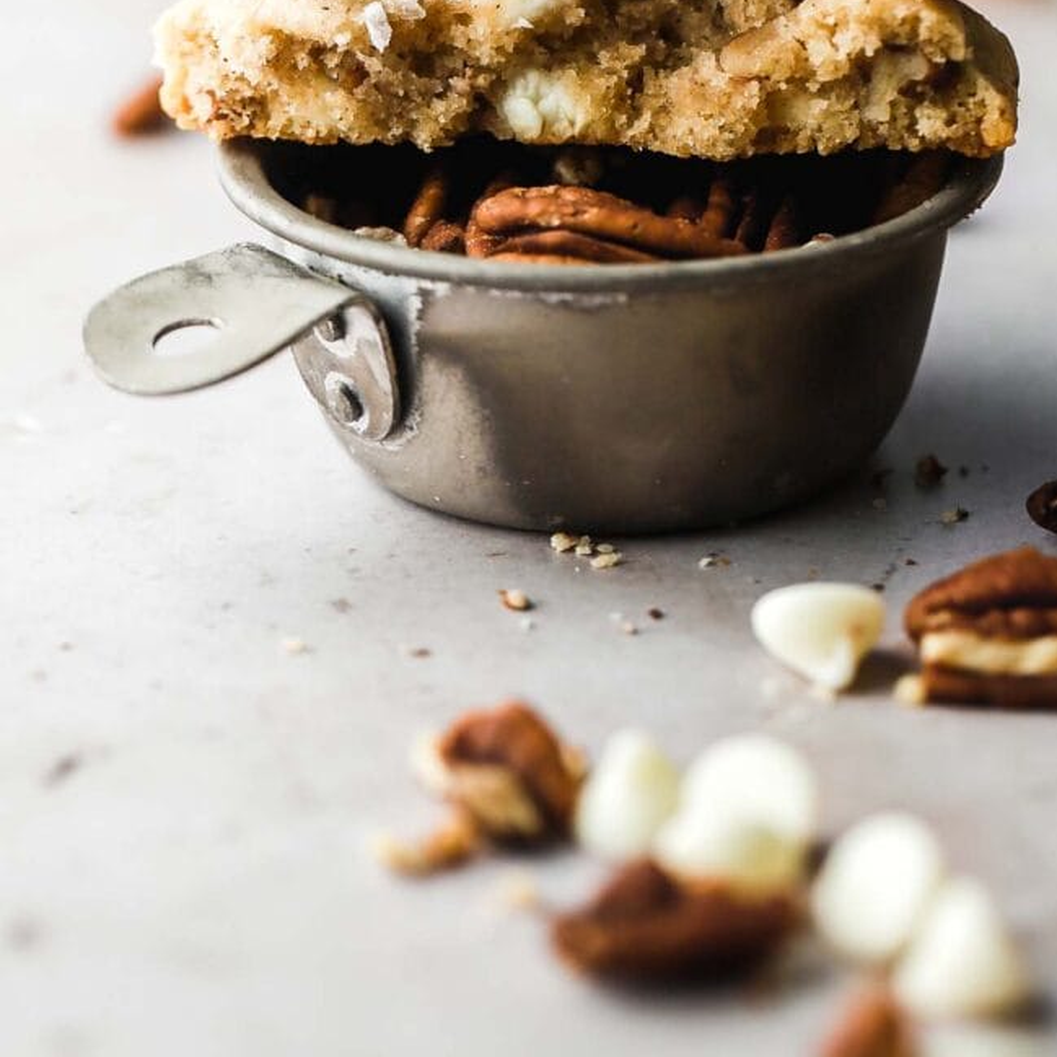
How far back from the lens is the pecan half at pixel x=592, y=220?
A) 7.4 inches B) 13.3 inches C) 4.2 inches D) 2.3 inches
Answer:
B)
